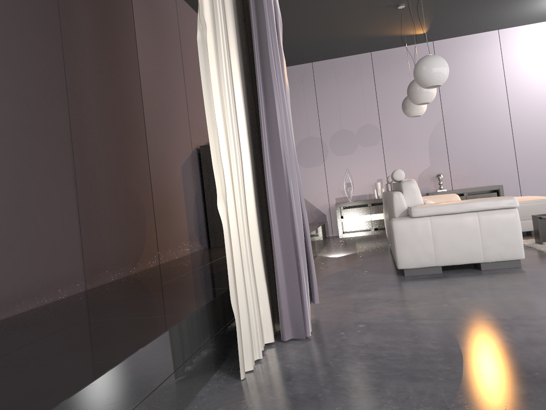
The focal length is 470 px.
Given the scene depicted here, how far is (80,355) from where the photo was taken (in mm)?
1449

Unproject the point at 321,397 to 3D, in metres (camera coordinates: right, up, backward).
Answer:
(0.17, -0.76, -1.66)

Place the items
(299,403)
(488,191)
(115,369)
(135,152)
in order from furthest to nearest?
(488,191) > (135,152) > (299,403) > (115,369)

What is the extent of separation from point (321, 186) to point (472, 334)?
596 cm

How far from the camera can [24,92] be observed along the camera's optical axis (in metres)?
2.54

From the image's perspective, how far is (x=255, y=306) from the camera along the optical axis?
6.96 feet

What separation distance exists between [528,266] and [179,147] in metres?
3.14

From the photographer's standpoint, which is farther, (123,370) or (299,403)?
(299,403)

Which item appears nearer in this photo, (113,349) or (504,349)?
(113,349)

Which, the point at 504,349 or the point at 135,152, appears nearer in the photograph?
the point at 504,349

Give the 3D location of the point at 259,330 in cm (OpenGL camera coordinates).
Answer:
(-6, -67, -212)

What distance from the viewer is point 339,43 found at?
286 inches

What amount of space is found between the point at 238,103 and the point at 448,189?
6.08 metres

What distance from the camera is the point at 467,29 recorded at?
730cm

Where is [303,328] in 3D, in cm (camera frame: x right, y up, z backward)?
(15, -72, -233)

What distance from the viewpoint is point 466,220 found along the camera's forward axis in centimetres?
359

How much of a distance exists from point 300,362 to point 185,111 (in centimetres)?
331

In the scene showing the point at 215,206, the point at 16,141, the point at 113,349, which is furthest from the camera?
the point at 215,206

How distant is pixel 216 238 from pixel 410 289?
7.52 ft

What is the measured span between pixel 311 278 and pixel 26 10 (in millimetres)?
2240

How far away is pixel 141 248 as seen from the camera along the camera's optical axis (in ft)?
11.7

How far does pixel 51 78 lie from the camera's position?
278 centimetres

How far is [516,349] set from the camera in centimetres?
189
